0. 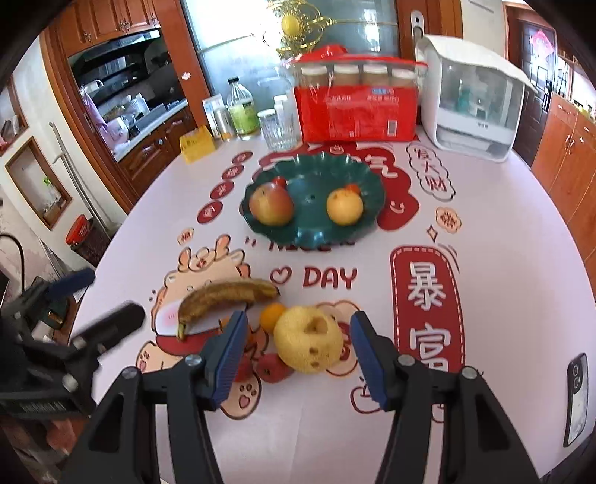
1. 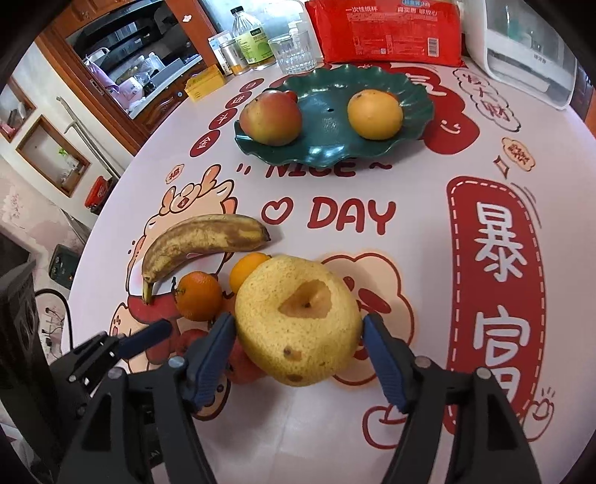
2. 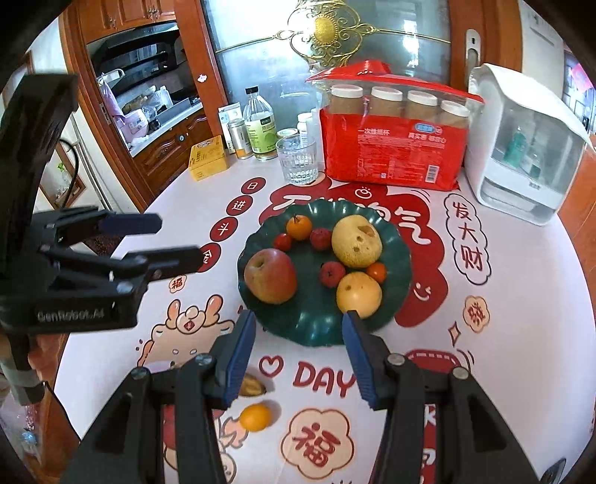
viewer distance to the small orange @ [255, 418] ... 0.191 metres
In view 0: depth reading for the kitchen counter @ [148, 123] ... 1.163 metres
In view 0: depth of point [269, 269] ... 0.319 metres
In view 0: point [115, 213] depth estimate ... 1.127 metres
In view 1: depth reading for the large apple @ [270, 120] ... 0.192 metres
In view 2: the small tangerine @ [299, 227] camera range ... 0.338 metres
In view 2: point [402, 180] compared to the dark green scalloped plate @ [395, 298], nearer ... the dark green scalloped plate @ [395, 298]
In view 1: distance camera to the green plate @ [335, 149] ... 0.204 metres
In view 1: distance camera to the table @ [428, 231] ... 0.152 metres
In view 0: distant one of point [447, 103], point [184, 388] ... point [447, 103]
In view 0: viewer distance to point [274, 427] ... 0.196 metres
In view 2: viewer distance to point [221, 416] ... 0.214 metres
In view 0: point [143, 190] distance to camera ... 1.207 metres
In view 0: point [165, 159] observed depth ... 1.364 metres
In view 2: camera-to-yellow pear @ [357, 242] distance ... 0.268 metres
